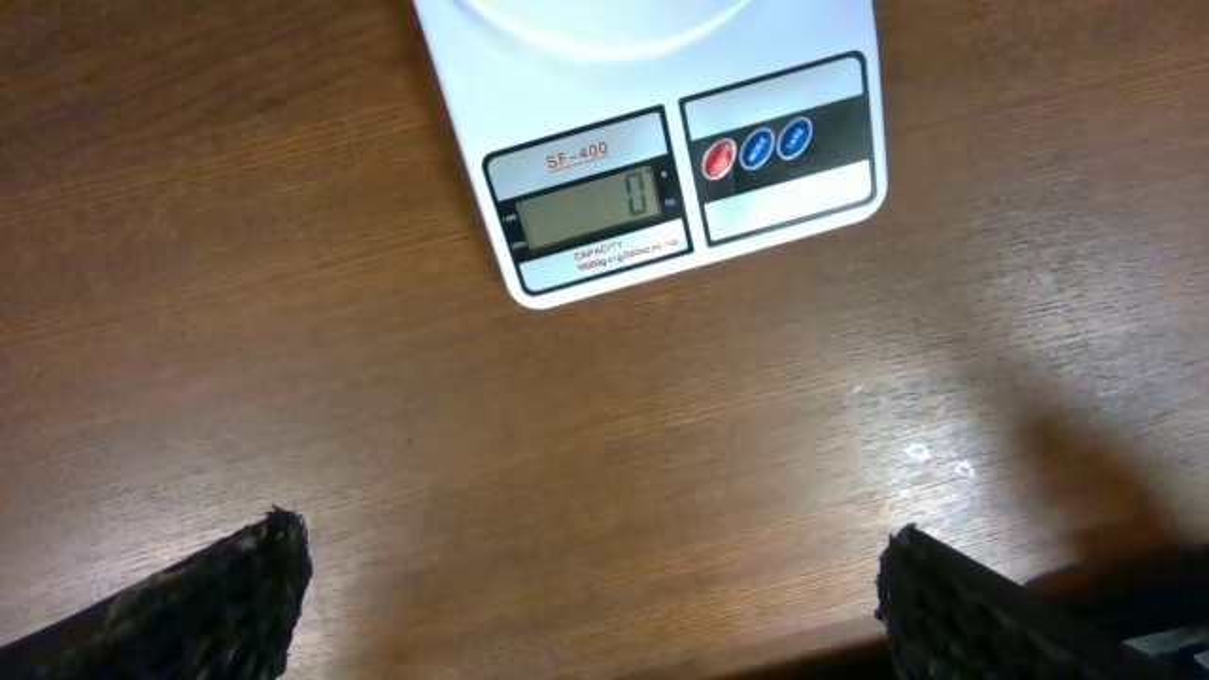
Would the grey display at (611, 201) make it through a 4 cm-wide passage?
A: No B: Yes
B
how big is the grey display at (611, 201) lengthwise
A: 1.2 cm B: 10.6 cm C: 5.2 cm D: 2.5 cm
C
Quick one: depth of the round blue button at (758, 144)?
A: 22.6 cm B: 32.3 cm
A
